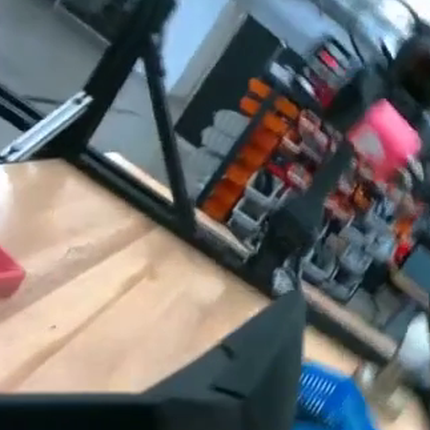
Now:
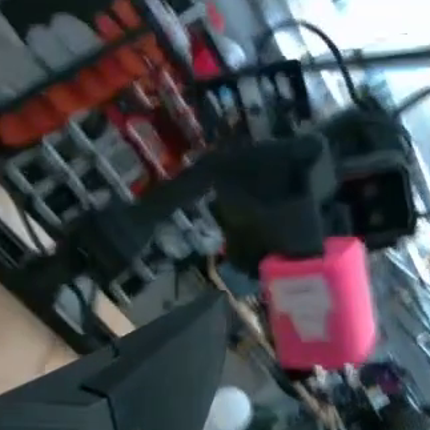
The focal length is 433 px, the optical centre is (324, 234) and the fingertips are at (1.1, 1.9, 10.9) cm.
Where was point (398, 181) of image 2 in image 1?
out of view
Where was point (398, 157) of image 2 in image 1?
out of view
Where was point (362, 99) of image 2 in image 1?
[418, 26]
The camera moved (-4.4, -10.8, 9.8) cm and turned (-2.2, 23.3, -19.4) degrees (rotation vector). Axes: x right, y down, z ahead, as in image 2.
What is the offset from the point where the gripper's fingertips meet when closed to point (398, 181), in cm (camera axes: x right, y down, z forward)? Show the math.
Same point in image 1: out of view, so can't triangulate
Depth by eye: about 24.3 cm
Right of the camera = (x - centre x) * depth / focal length = (398 - 324) * 24.3 / 433 = 4.2 cm
Down from the camera = (y - centre y) * depth / focal length = (181 - 234) * 24.3 / 433 = -3.0 cm
Offset = (right, down, depth) - fingertips = (4.2, -3.0, 24.3) - (1.1, 1.9, 10.9) = (3.1, -4.9, 13.4) cm
Would closing now pinch that exact spot? no
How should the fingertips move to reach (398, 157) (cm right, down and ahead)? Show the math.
Same point in image 1: out of view, so can't triangulate
Depth by eye: about 25.0 cm
Right of the camera = (x - centre x) * depth / focal length = (398 - 324) * 25.0 / 433 = 4.3 cm
Down from the camera = (y - centre y) * depth / focal length = (157 - 234) * 25.0 / 433 = -4.4 cm
Offset = (right, down, depth) - fingertips = (4.3, -4.4, 25.0) - (1.1, 1.9, 10.9) = (3.2, -6.3, 14.1) cm
Would closing now pinch that exact spot? no
